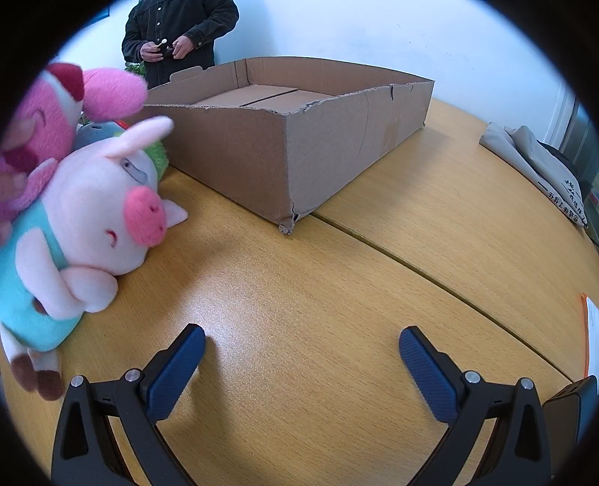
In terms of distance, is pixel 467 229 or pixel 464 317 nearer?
pixel 464 317

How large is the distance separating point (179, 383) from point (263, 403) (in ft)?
0.139

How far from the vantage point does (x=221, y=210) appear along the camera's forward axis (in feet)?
0.584

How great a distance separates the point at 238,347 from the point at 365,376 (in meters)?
0.068

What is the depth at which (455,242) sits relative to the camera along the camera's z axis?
15.6 cm

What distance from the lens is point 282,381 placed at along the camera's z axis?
103 millimetres

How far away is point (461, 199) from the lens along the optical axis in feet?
0.622

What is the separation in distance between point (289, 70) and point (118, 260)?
0.484 m

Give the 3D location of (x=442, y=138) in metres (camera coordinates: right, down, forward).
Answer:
(0.231, -0.196, 0.287)

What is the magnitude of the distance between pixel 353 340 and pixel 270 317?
4.7cm

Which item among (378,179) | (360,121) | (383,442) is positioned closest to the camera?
(383,442)

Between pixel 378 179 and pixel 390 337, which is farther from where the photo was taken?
pixel 378 179

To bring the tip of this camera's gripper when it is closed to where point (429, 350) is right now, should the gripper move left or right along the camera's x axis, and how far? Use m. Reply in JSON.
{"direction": "right", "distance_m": 0.053}

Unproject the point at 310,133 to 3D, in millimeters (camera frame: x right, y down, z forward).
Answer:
(5, -68, 112)

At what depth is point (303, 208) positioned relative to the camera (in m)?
0.152

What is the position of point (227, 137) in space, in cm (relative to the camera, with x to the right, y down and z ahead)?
(-4.6, -7.7, 12.6)

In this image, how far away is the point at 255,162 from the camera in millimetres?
127

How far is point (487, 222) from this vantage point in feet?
0.560

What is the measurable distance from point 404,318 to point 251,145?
133mm

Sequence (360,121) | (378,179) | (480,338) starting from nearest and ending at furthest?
(480,338) < (360,121) < (378,179)

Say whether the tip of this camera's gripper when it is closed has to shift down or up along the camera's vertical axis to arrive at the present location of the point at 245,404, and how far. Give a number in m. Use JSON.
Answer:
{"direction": "down", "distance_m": 0.036}

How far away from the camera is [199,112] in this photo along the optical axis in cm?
12.1

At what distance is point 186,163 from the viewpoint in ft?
0.636

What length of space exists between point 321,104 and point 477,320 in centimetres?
16.3

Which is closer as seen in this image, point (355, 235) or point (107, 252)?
point (107, 252)

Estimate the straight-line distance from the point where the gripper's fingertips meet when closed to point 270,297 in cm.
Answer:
2.4

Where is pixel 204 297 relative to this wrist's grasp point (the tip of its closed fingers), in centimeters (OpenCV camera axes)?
(-6.0, -1.3, 0.2)
